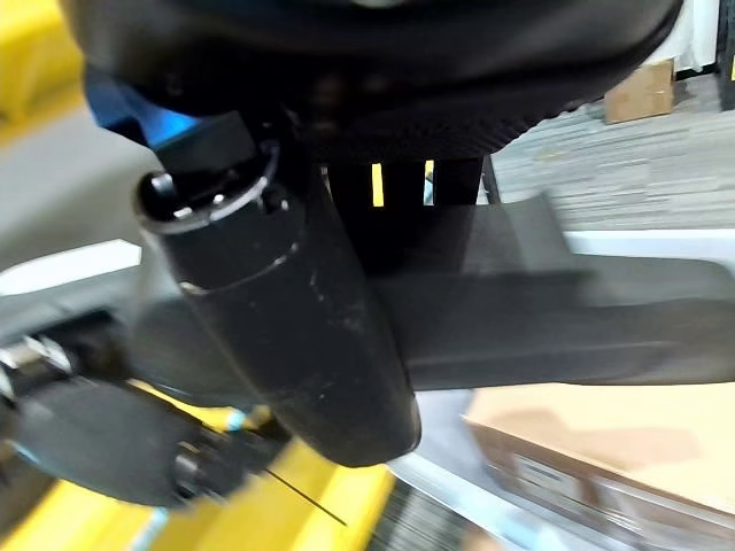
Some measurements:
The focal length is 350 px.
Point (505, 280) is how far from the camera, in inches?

about 3.1 in

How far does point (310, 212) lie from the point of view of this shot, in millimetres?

about 57 mm

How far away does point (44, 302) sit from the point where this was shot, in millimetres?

about 135 mm

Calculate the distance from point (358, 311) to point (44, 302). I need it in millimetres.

about 143 mm

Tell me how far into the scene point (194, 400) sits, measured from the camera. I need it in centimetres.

about 11.0 cm

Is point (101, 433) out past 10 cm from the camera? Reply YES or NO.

YES

